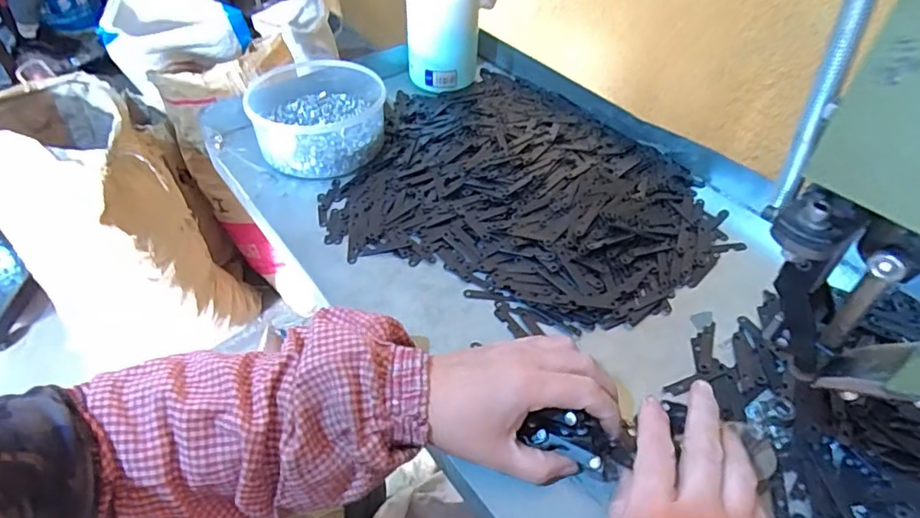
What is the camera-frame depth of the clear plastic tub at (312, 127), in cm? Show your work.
Edges: (242, 101), (385, 101)
True span across the view ~ 16.4 cm
Span in the image = 385 - 242 = 143 px
Focal length ~ 550 px
Distance = focal length * true span / span in the image = 550 * 16.4 / 143 = 63.1 cm
